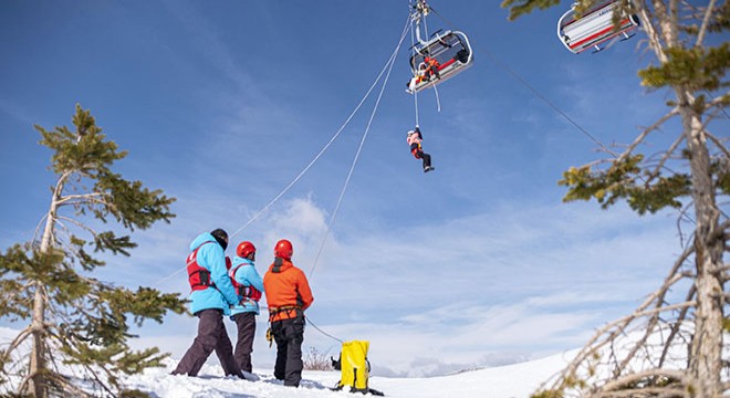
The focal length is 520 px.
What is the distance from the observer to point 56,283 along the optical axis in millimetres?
4066

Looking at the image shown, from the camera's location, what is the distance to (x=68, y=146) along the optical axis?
177 inches

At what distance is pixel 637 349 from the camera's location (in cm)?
431

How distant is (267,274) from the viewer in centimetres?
907

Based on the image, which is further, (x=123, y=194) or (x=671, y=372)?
(x=123, y=194)

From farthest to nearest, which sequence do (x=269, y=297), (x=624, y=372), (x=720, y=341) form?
(x=269, y=297) > (x=624, y=372) > (x=720, y=341)

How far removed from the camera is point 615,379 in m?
4.21

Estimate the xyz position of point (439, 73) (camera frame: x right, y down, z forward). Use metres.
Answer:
(2.01, -3.37, 13.88)

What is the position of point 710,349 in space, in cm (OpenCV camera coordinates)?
(255, 111, 381)

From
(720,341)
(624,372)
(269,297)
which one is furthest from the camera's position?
(269,297)

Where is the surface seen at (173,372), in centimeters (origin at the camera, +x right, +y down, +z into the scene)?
(-270, 244, 727)

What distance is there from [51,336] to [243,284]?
504 centimetres

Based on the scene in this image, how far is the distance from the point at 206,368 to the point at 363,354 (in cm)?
283

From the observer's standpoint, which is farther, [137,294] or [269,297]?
[269,297]

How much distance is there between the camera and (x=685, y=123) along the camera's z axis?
4367mm

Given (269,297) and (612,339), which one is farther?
(269,297)

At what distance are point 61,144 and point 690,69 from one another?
513 cm

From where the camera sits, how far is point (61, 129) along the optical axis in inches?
180

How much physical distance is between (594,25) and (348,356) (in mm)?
9930

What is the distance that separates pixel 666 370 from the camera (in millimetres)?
4051

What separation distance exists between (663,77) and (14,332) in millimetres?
13164

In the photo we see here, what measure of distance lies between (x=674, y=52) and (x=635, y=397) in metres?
2.72

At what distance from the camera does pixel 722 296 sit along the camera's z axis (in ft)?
12.8
